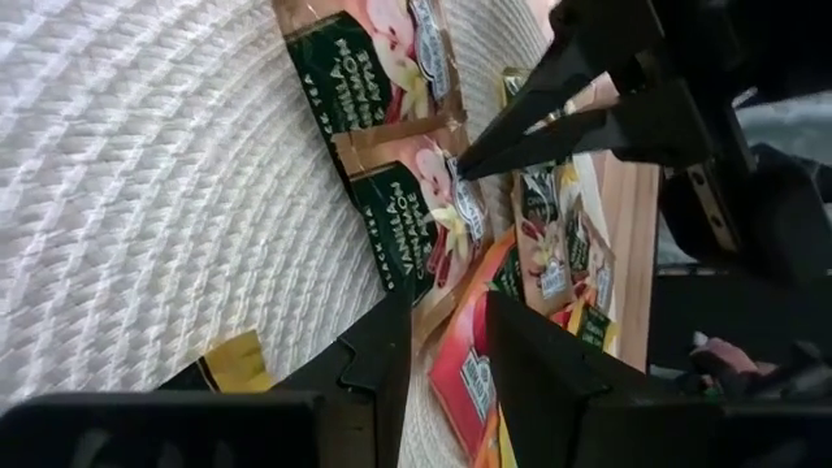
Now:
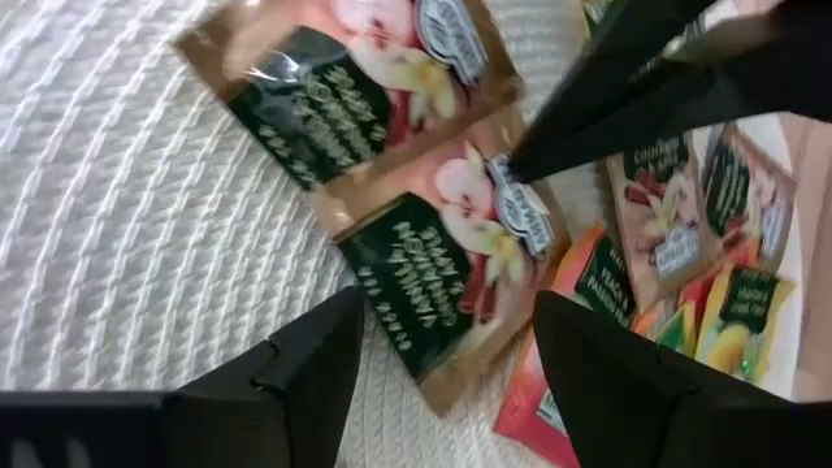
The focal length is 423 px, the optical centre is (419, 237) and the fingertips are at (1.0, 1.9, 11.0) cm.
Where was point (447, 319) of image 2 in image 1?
[419, 272]
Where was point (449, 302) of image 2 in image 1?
[421, 257]
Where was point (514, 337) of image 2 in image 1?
[455, 307]
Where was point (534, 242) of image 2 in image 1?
[474, 230]
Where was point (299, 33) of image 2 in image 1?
[342, 15]
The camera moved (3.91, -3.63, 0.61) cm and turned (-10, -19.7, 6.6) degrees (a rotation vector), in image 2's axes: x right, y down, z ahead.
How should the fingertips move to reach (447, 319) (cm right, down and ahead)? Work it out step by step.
In image 1: (419, 272)
Lens distortion: small
Without the rotation = (419, 272) rotated by (10, 19.7, -6.6) degrees = (571, 188)
Parallax in y = 188 - 319 = -131 px
Pixels from centre = 188 - 237 = -49 px
Depth = (focal length × move down - pixels from centre × move ahead) / parallax = (423 × (-3.63) - (-49) × 0.61) / (-131) = (-1535.49 - (-29.89)) / (-131) = -1505.6 / (-131) = 11.5 cm
Right of the camera = (x - centre x) × depth / focal length = (447 - 419) × 11.5 / 423 = 0.8 cm
Down from the camera = (y - centre y) × depth / focal length = (319 - 237) × 11.5 / 423 = 2.2 cm
From the fingertips = (right, down, depth) - fingertips = (0.8, 2.2, 11.5) - (1.0, 1.9, 11.0) = (-0.2, 0.3, 0.5) cm
Would closing now pinch that exact spot? yes
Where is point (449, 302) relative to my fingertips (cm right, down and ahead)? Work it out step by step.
In image 1: (421, 257)
Lens distortion: small
Without the rotation = (421, 257) rotated by (10, 19.7, -6.6) degrees = (571, 172)
Parallax in y = 172 - 302 = -130 px
Pixels from centre = 172 - 237 = -65 px
Depth = (focal length × move down - pixels from centre × move ahead) / parallax = (423 × (-3.63) - (-65) × 0.61) / (-130) = (-1535.49 - (-39.65)) / (-130) = -1495.84 / (-130) = 11.5 cm
Right of the camera = (x - centre x) × depth / focal length = (449 - 419) × 11.5 / 423 = 0.8 cm
Down from the camera = (y - centre y) × depth / focal length = (302 - 237) × 11.5 / 423 = 1.8 cm
From the fingertips = (right, down, depth) - fingertips = (0.8, 1.8, 11.5) - (1.0, 1.9, 11.0) = (-0.2, -0.1, 0.5) cm
Would closing now pinch that exact spot? maybe
